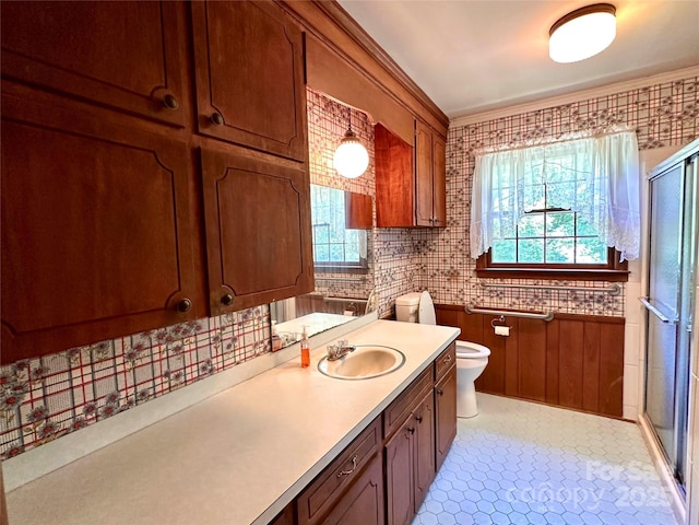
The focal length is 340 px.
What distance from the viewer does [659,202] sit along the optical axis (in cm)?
209

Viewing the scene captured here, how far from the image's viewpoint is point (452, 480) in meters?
1.94

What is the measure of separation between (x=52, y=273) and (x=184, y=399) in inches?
28.9

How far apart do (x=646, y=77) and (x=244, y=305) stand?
9.49ft

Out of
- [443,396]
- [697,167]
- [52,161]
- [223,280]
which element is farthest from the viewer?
[443,396]

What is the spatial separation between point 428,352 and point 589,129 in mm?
2033

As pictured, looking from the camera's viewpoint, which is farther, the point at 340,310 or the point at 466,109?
the point at 466,109

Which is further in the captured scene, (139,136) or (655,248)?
(655,248)

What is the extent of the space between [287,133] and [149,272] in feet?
2.17

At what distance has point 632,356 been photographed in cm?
240

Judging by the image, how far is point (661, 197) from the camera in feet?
6.73

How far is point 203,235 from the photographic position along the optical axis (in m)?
0.91

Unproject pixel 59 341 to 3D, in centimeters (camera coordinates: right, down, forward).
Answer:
(-57, 15, 66)

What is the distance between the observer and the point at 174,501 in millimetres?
782

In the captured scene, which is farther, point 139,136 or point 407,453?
point 407,453

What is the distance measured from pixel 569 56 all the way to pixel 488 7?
22.4 inches

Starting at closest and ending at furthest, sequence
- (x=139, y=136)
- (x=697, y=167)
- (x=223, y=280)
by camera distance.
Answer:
(x=139, y=136) → (x=223, y=280) → (x=697, y=167)

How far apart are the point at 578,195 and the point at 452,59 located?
1347 millimetres

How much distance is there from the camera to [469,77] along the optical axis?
2178 millimetres

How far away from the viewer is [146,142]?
781mm

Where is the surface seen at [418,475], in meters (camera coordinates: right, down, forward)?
(0.34, 1.04, 1.66)

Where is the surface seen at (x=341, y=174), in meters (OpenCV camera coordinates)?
(-0.05, -0.52, 2.01)

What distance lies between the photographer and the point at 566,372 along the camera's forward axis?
8.55 ft
